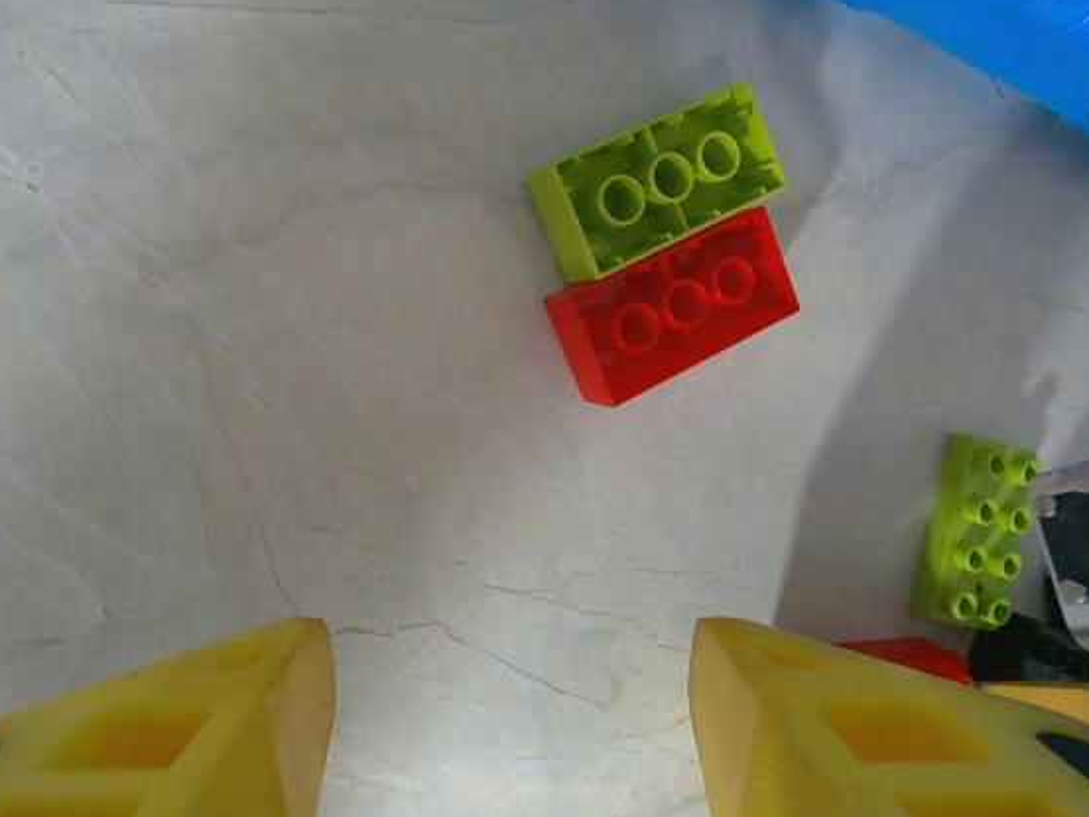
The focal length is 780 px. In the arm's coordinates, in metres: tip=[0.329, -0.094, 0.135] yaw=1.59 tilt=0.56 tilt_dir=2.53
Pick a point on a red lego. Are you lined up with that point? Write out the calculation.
Red lego: at (674, 304)
Where the gripper would land: (354, 501)
Error right in the image ≈ 0.082 m
Error up in the image ≈ 0.050 m
Image right, in the arm's axes = (cos(yaw), sin(yaw)) = (cos(1.59), sin(1.59)) = (-0.019, 1.000)
Image up, in the arm's axes = (-sin(yaw), cos(yaw)) = (-1.000, -0.019)
Move = error right · image right + error up · image up = 0.082 · (-0.019, 1.000) + 0.050 · (-1.000, -0.019) = (-0.052, 0.081) m
Target = tip + move = (0.329, -0.094) + (-0.052, 0.081) = (0.277, -0.013) m
Length of the move = √((-0.052)² + 0.081²) = 0.096 m
Lined up (within 0.02 m)? 0.096 ≥ 0.02, so no
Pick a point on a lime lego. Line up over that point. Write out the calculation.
Lime lego: at (658, 180)
Where the gripper would land: (354, 501)
Error right in the image ≈ 0.080 m
Error up in the image ≈ 0.084 m
Image right, in the arm's axes = (cos(yaw), sin(yaw)) = (cos(1.59), sin(1.59)) = (-0.019, 1.000)
Image up, in the arm's axes = (-sin(yaw), cos(yaw)) = (-1.000, -0.019)
Move = error right · image right + error up · image up = 0.080 · (-0.019, 1.000) + 0.084 · (-1.000, -0.019) = (-0.086, 0.078) m
Target = tip + move = (0.329, -0.094) + (-0.086, 0.078) = (0.243, -0.016) m
Length of the move = √((-0.086)² + 0.078²) = 0.116 m
Lined up before the move (within 0.02 m)? 0.116 ≥ 0.02, so no
